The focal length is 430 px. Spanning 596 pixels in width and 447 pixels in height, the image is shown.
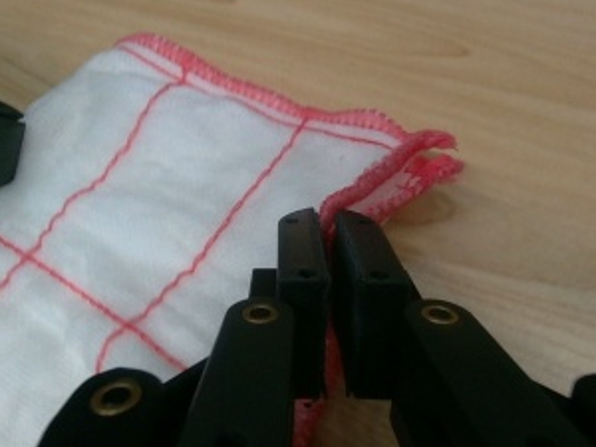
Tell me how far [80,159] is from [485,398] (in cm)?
12.9

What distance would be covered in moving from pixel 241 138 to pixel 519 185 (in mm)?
82

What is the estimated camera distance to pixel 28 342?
0.318 ft

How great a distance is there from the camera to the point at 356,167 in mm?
115

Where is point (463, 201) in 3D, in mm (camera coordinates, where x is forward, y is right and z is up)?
(126, 47, 6)

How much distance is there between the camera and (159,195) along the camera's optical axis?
0.121 metres

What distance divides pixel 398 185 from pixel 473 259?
0.031m

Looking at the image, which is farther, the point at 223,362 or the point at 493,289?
the point at 493,289

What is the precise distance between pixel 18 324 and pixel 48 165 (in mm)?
56

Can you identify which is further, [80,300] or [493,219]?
[493,219]

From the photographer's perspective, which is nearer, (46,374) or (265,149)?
(46,374)

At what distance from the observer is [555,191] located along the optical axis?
0.408 ft

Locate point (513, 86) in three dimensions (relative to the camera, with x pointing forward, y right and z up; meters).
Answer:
(0.144, 0.071, 0.045)

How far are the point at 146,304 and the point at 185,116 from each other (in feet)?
0.220

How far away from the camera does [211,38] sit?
0.173 meters

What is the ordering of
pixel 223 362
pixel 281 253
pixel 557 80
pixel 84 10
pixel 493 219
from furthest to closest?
pixel 84 10 > pixel 557 80 > pixel 493 219 > pixel 281 253 > pixel 223 362

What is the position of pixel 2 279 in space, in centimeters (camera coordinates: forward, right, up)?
(11.0, -7.8, -1.5)

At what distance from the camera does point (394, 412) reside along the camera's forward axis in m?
0.077

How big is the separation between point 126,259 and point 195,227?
19mm

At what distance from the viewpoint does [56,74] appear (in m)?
0.174

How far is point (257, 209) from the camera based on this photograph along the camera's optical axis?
11.3 cm

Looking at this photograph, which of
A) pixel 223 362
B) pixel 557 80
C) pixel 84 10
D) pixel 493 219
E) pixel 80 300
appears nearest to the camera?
pixel 223 362

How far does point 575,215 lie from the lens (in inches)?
4.73
